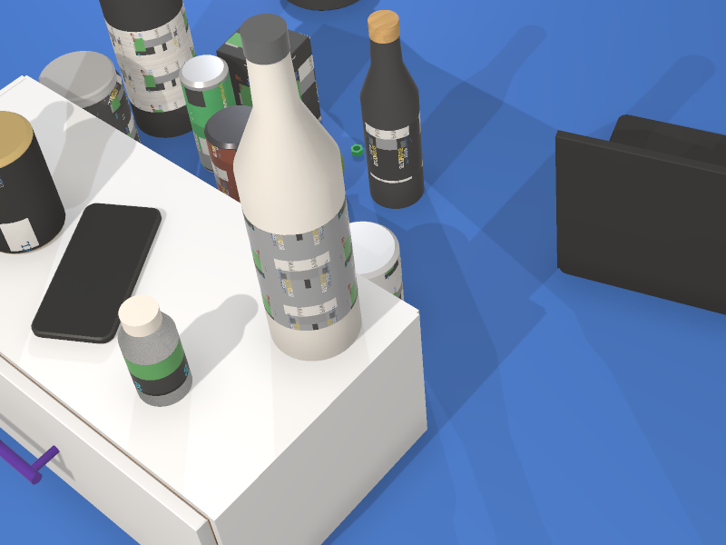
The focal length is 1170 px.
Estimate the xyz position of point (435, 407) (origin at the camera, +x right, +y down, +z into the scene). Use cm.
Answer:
(6.8, 12.7, 110.7)

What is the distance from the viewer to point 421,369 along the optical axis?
3.338ft

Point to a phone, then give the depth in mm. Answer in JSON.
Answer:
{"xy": [97, 273], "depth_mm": 1009}

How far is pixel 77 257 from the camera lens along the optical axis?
3.358 feet

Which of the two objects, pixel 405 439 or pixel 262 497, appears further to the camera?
pixel 405 439

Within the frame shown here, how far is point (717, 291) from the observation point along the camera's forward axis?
3.669 ft

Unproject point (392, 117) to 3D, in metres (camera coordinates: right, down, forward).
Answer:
(0.030, -0.155, 1.178)

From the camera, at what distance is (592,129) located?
133.5 cm

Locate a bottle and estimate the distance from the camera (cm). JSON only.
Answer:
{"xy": [294, 205], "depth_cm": 80.5}

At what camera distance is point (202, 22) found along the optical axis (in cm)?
152.3

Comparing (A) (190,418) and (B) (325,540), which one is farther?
(B) (325,540)

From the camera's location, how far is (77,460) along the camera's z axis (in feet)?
3.22

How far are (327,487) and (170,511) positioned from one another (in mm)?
153

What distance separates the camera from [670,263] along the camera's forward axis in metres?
1.11

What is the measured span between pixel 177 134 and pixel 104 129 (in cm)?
24.2

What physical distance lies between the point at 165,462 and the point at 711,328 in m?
0.56

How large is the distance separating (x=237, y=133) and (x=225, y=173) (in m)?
0.05

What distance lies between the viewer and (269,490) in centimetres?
89.8
